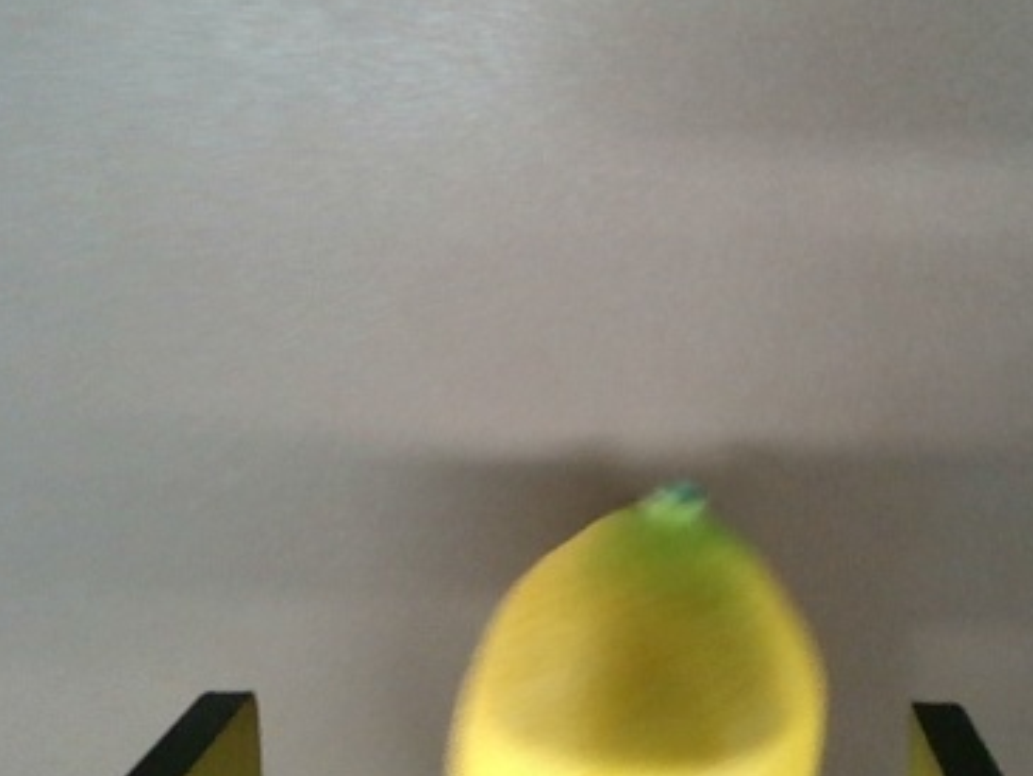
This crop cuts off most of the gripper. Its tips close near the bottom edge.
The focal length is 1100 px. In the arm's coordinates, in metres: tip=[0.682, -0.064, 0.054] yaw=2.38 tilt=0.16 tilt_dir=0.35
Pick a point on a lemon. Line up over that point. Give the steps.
Lemon: pixel (635, 757)
Going straight down, the gripper lands at: (585, 755)
Error right in the picture ≈ 0.008 m
Error up in the picture ≈ 0.002 m
Picture right, in the arm's axes = (cos(yaw), sin(yaw)) = (cos(2.38), sin(2.38)) = (-0.724, 0.690)
Picture up, in the arm's axes = (-sin(yaw), cos(yaw)) = (-0.690, -0.724)
Move = error right · picture right + error up · picture up = 0.008 · (-0.724, 0.690) + 0.002 · (-0.690, -0.724) = (-0.007, 0.004) m
New position = tip + move = (0.682, -0.064) + (-0.007, 0.004) = (0.675, -0.060) m
Length of the move = √((-0.007)² + 0.004²) = 0.008 m
Already lined up (within 0.02 m)? 0.008 < 0.02, so yes
